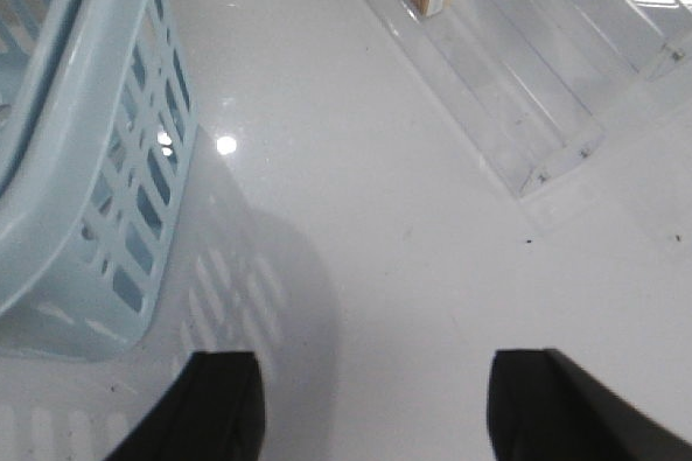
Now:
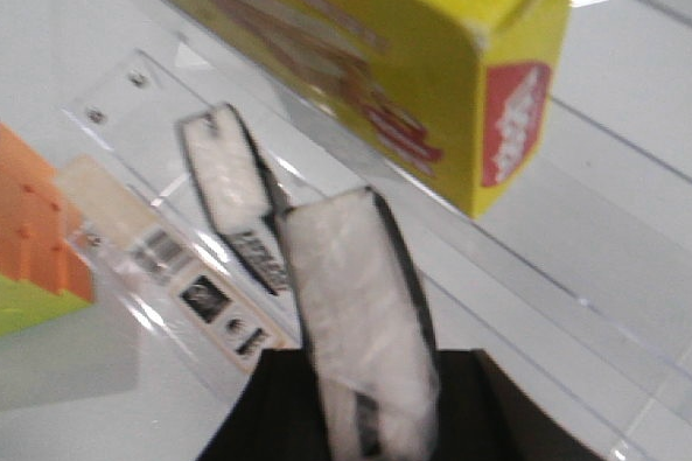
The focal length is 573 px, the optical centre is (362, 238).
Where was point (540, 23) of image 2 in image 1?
out of view
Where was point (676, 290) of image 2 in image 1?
out of view
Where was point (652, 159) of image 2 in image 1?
out of view
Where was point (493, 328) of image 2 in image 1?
[600, 17]
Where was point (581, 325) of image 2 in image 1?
[671, 32]
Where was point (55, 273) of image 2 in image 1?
out of view
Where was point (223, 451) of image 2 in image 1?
on the gripper
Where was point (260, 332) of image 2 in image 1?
out of view
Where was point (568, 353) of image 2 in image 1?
[656, 47]
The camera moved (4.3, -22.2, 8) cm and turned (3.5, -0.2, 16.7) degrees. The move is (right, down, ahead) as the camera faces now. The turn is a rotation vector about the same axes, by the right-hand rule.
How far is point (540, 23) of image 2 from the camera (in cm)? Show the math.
Match in image 1: out of view, so can't triangulate
Estimated depth ≈ 13.2 cm
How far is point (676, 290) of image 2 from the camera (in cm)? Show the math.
Match in image 1: out of view, so can't triangulate
Estimated depth ≈ 33.2 cm
